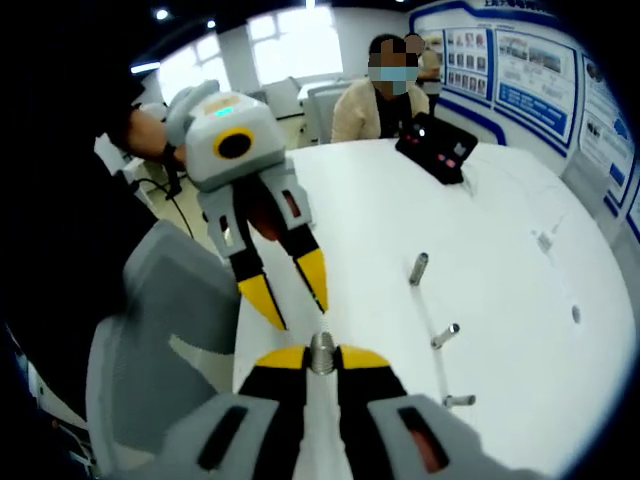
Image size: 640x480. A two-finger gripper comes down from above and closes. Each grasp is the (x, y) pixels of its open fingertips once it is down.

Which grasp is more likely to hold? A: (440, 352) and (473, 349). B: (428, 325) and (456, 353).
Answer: B

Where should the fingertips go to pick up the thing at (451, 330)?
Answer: [[436, 326], [452, 348]]

